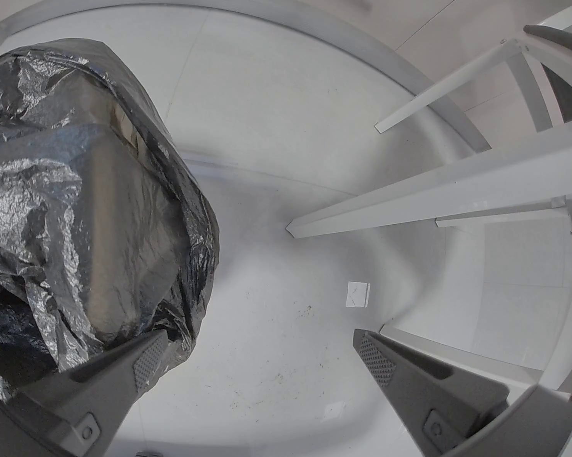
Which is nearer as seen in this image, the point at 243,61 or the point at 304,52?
the point at 243,61

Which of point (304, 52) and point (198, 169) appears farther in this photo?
point (304, 52)

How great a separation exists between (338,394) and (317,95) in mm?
682

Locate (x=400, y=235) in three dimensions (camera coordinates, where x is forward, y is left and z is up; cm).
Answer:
(46.8, -28.6, -1.6)

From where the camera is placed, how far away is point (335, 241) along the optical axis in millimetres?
388

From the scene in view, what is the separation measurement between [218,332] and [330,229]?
23.9 centimetres

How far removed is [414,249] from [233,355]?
1.637ft

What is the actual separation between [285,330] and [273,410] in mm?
186

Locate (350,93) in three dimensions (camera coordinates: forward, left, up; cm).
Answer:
(45.2, -17.4, 34.4)

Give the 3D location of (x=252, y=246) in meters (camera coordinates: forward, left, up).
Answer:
(0.325, 0.055, -0.030)

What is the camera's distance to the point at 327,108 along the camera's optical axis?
0.416m

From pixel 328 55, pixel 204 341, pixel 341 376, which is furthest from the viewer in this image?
pixel 328 55

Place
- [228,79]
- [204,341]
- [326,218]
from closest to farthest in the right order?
[326,218] → [204,341] → [228,79]

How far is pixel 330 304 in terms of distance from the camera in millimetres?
374

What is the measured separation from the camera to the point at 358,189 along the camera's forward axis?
0.424 meters

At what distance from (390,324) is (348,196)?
0.327 m

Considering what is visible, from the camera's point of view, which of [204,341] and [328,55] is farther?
[328,55]

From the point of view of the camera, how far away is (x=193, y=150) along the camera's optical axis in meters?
0.298

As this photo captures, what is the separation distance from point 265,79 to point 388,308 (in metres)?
0.583

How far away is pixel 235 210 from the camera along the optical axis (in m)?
0.319

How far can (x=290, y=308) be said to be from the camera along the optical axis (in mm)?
341

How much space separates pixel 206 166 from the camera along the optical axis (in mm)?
305

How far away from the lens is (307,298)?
35.6 centimetres
